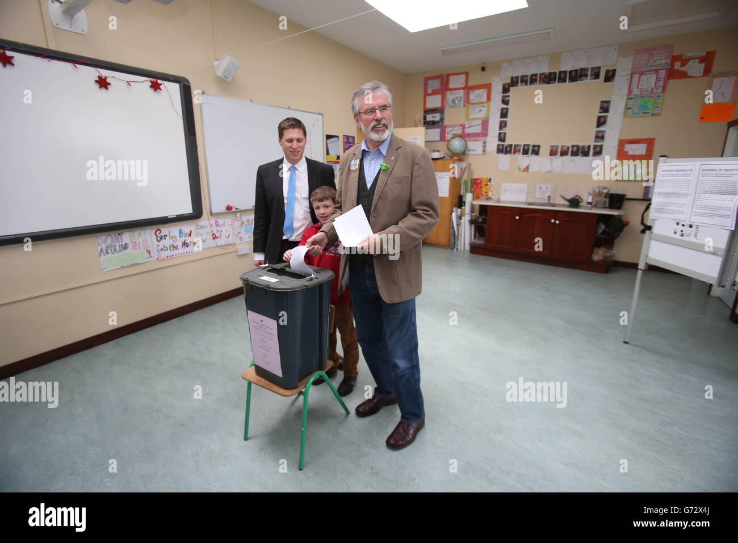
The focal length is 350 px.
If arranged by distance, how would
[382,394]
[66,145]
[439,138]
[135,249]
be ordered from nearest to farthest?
[382,394], [66,145], [135,249], [439,138]

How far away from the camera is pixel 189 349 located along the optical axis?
2686 millimetres

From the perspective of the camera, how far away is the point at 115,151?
2.63 meters

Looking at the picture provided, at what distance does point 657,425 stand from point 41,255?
3985 millimetres

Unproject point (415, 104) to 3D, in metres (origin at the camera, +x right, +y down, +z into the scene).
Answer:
(0.85, -3.04, 6.33)

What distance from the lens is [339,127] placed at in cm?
482

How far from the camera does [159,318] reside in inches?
122

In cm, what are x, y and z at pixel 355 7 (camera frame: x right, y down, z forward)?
(-13, -266, 351)

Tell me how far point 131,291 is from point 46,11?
6.37 feet

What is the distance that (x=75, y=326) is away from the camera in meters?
2.61

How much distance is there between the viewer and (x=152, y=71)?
2762 mm

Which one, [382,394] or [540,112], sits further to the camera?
[540,112]

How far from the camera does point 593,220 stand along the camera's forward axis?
179 inches

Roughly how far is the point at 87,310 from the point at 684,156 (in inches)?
265

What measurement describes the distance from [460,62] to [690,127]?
127 inches

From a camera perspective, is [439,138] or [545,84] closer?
[545,84]

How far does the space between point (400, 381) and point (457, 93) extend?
5.62m

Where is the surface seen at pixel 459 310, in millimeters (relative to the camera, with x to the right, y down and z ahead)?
(893, 384, 3438)

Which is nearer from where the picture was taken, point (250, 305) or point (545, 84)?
point (250, 305)

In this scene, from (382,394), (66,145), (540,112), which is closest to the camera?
(382,394)

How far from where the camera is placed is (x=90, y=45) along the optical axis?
7.98ft

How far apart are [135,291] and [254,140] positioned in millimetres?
1862

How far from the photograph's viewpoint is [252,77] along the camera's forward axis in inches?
139
